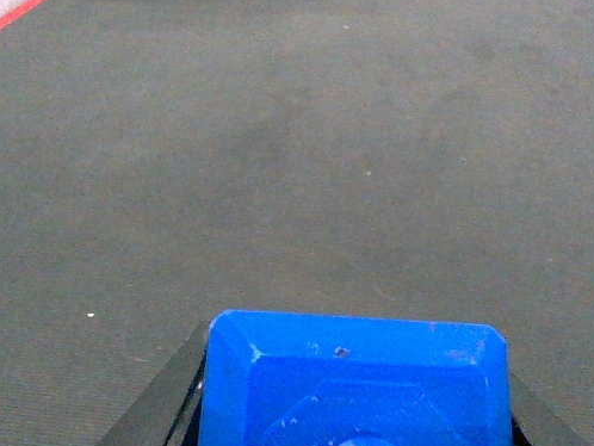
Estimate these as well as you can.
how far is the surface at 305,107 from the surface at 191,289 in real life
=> 30.7cm
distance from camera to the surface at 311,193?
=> 46.8cm
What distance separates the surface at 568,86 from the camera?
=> 62.9cm
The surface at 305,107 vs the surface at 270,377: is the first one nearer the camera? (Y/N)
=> N
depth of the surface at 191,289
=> 38.1cm
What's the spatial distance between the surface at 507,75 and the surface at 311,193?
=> 37.7cm
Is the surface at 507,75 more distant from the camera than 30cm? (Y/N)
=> Y
